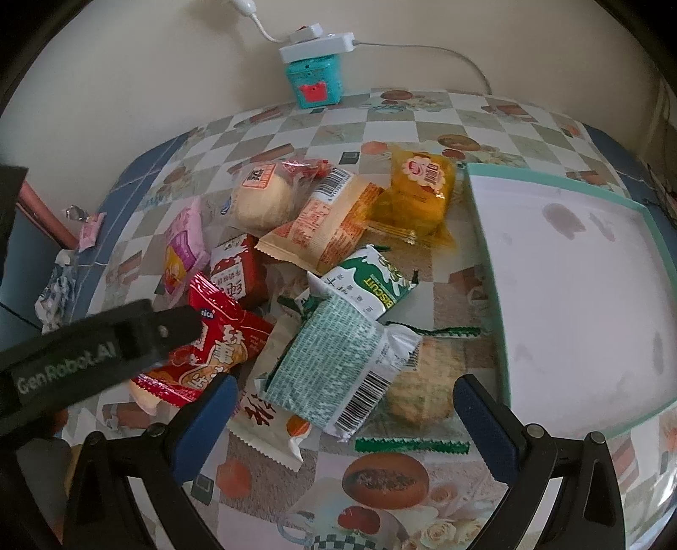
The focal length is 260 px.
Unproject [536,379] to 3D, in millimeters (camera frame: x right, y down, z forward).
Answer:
(128, 54, 132)

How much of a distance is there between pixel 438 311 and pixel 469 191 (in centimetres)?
10.0

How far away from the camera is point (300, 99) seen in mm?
328

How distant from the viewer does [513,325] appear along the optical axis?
0.150 m

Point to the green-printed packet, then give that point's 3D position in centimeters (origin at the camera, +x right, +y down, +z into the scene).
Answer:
(338, 363), at (-0.2, 3.0, 11.6)

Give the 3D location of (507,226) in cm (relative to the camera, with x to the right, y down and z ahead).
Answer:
(14.0, -6.0, 18.3)

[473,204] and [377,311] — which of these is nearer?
[377,311]

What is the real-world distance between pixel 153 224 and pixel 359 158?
28.6cm

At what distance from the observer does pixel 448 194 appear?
0.181m

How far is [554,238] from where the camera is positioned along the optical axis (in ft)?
0.560

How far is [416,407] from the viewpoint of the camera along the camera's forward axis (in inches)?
4.99

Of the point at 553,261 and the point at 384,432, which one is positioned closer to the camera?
the point at 384,432

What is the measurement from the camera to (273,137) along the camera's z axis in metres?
0.312

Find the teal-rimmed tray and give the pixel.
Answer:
(550, 182)

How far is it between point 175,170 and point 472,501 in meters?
0.558

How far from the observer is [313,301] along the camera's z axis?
0.430 feet

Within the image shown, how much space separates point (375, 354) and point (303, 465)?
0.092m

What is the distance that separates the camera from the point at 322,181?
0.604 feet

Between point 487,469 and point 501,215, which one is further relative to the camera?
point 501,215
